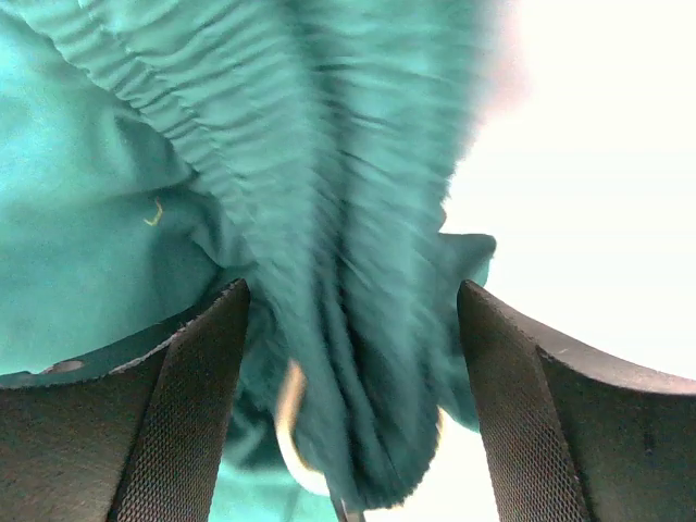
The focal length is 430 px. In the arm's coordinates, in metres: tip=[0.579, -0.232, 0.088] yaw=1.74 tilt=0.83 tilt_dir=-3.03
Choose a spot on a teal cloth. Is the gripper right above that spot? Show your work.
Teal cloth: at (330, 200)
Going straight down, the gripper lands at: (349, 312)
Error right in the picture: about -0.007 m
Error up in the picture: about 0.038 m
Picture right, in the arm's axes = (cos(yaw), sin(yaw)) = (cos(1.74), sin(1.74)) = (-0.168, 0.986)
Picture up, in the arm's axes = (-sin(yaw), cos(yaw)) = (-0.986, -0.168)
Move = error right * picture right + error up * picture up = -0.007 * (-0.168, 0.986) + 0.038 * (-0.986, -0.168) = (-0.036, -0.013) m
New position = tip + move = (0.579, -0.232) + (-0.036, -0.013) = (0.543, -0.245) m
Length of the move = sqrt((-0.036)^2 + (-0.013)^2) = 0.038 m
Lined up (within 0.02 m)? 0.038 >= 0.02, so no
